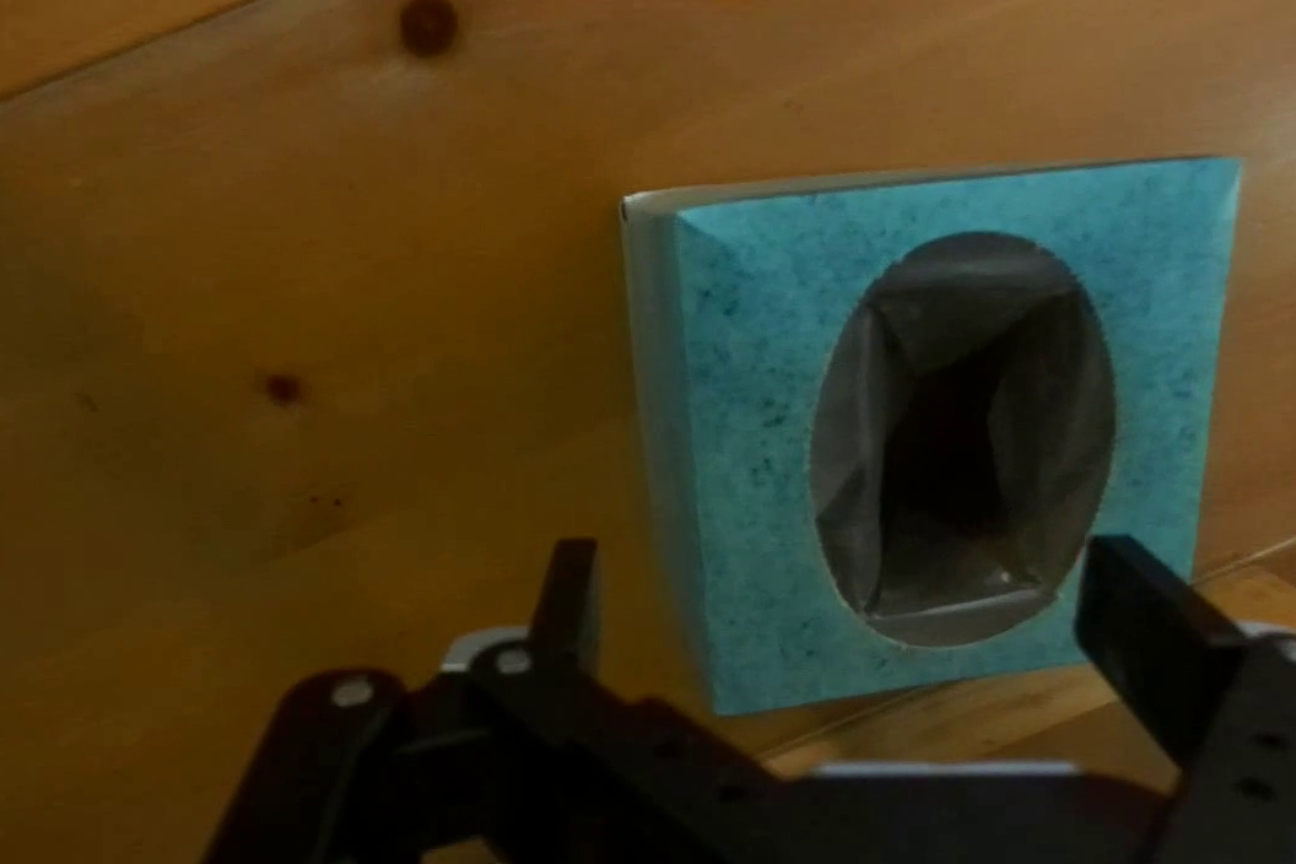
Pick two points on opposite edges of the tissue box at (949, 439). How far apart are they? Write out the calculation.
Real size ≈ 11.4 cm
Endpoints: (928, 174), (968, 676)
Size in the image = √((968 - 928)² + (676 - 174)²) = 504 px
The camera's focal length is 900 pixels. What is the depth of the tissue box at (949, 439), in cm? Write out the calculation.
Distance from the camera = focal length · real size / size in the image = 900 · 11.4 / 504 = 20.4 cm
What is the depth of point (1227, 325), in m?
0.347
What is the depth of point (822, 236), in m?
0.178
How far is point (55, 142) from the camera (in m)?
0.267
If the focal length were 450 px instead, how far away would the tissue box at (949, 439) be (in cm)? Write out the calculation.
Distance from the camera = focal length · real size / size in the image = 450 · 11.4 / 504 = 10.2 cm
